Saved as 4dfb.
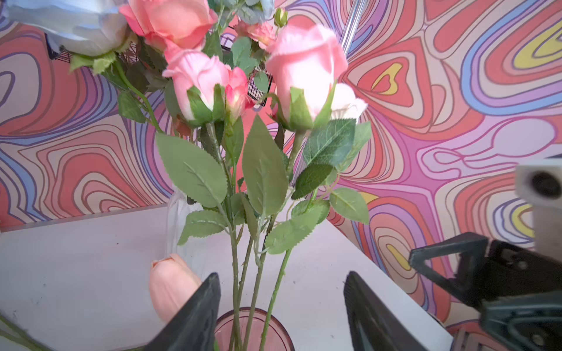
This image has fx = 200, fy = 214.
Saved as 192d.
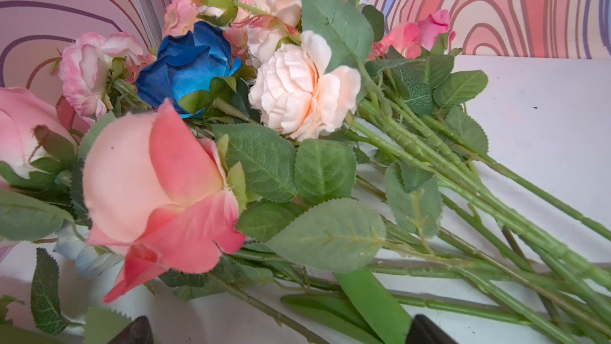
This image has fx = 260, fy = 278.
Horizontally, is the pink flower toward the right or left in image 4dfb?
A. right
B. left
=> B.
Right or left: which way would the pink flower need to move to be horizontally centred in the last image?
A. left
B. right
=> B.
